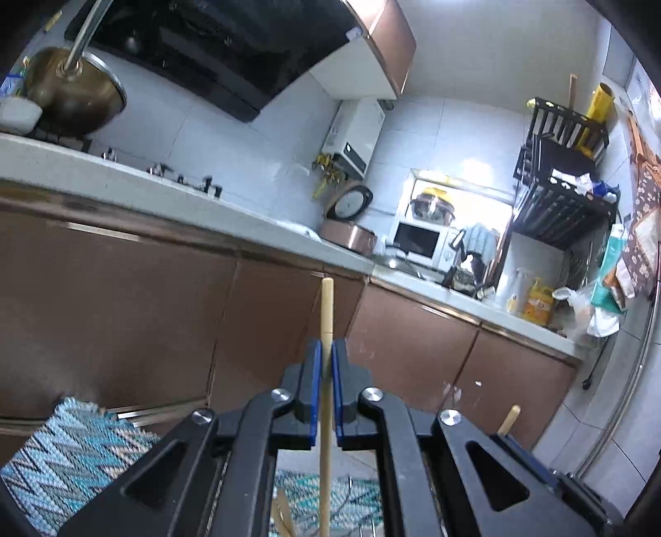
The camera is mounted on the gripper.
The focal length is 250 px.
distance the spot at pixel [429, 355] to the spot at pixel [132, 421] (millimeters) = 851
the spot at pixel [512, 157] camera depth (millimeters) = 1126
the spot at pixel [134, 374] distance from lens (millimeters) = 297
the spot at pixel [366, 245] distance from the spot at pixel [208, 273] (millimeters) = 1035
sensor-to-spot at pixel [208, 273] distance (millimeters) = 378
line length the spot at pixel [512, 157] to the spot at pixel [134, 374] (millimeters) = 1898
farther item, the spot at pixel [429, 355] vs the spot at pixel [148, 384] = spot at pixel [429, 355]
